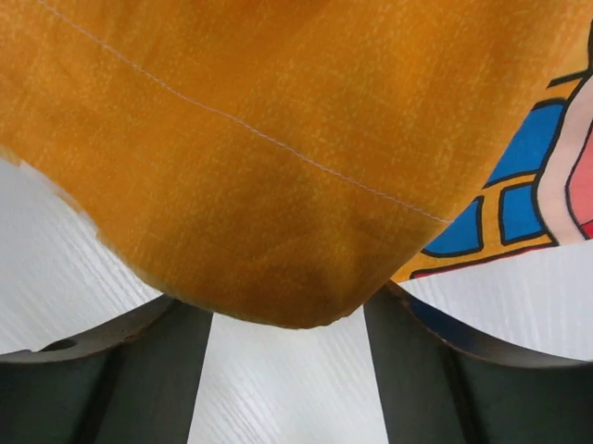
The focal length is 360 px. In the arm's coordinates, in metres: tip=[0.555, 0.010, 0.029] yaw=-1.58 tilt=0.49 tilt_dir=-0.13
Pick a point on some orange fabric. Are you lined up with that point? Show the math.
Orange fabric: at (266, 153)
Spot straight below the gripper: (287, 273)
Gap right in the image ≈ -0.008 m
Gap up in the image ≈ 0.057 m
Image right, in the arm's axes = (cos(yaw), sin(yaw)) = (cos(-1.58), sin(-1.58)) = (-0.009, -1.000)
Image up, in the arm's axes = (-sin(yaw), cos(yaw)) = (1.000, -0.009)
Move = gap right × image right + gap up × image up = -0.008 × (-0.009, -1.000) + 0.057 × (1.000, -0.009) = (0.057, 0.007) m
Goal = tip + move = (0.555, 0.010) + (0.057, 0.007) = (0.612, 0.017) m
Length of the move = √(0.057² + 0.007²) = 0.057 m
Lined up (within 0.02 m)? 0.057 ≥ 0.02, so no
